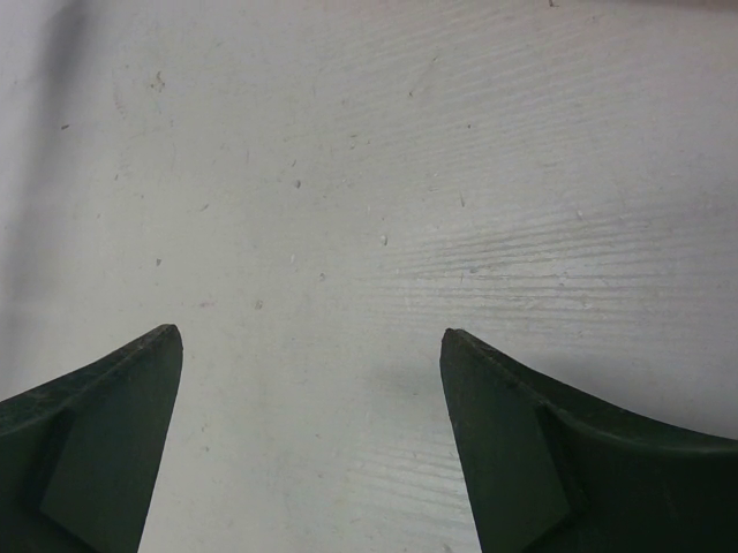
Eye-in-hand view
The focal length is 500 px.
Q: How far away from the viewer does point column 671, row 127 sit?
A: It's roughly 7.1 in from the lens.
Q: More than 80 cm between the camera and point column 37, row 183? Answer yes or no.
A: No.
